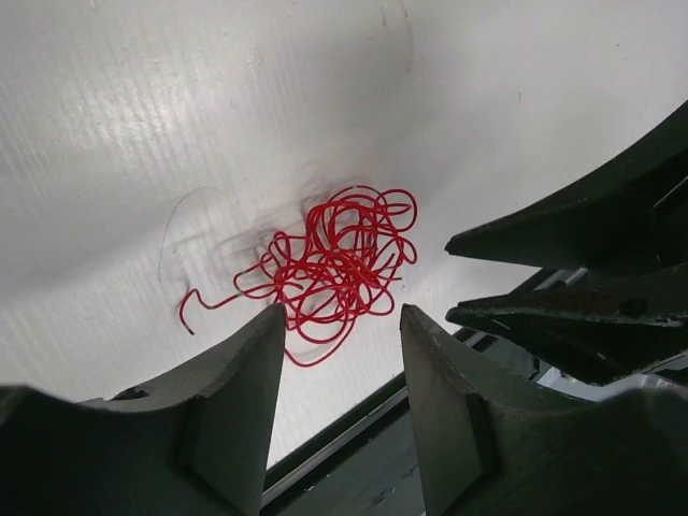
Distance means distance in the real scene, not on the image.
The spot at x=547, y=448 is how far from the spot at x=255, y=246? Around 7.2 inches.
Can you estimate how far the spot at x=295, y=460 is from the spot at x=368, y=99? Around 9.0 inches.
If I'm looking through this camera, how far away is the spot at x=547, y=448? Around 1.9 inches.
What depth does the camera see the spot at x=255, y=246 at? Around 8.5 inches.
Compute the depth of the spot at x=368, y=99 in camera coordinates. Around 9.1 inches.
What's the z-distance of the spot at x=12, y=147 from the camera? Around 5.8 inches.
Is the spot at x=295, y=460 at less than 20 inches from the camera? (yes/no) Yes.
